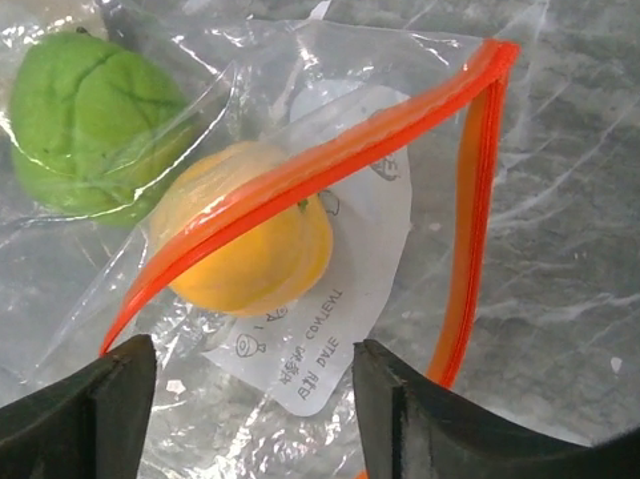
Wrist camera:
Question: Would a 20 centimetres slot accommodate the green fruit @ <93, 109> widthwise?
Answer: yes

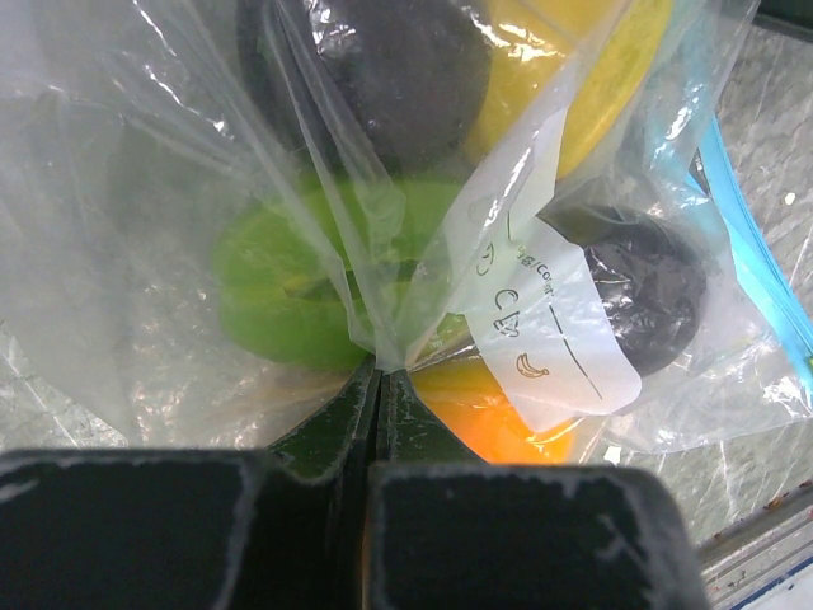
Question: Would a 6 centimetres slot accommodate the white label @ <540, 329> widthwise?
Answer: yes

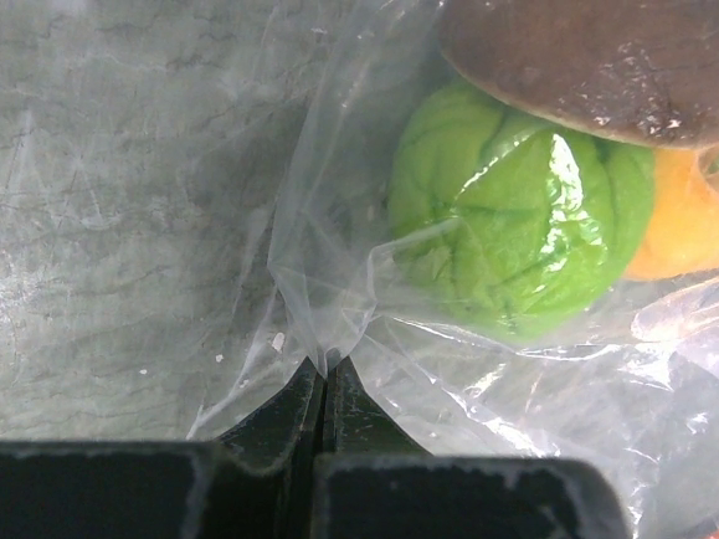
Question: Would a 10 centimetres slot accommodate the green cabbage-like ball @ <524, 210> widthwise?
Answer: yes

